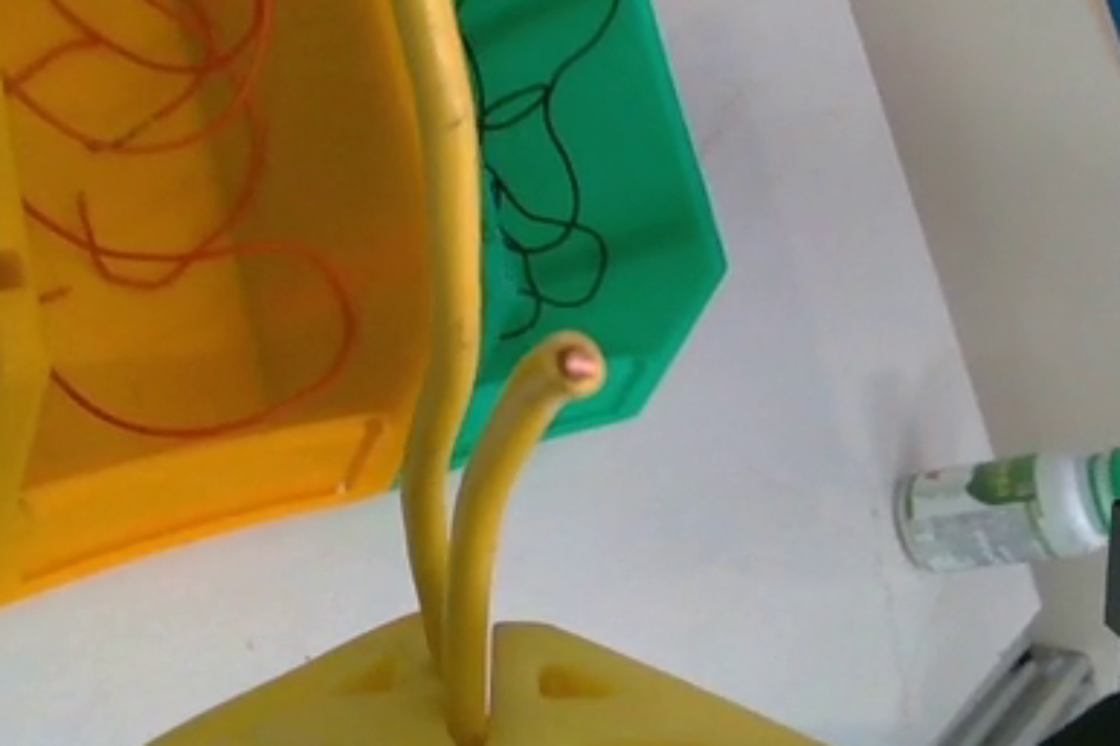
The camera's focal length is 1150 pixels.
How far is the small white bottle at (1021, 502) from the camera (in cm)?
54.8
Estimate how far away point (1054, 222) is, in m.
0.720
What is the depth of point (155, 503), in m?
0.243
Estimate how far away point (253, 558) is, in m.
0.303
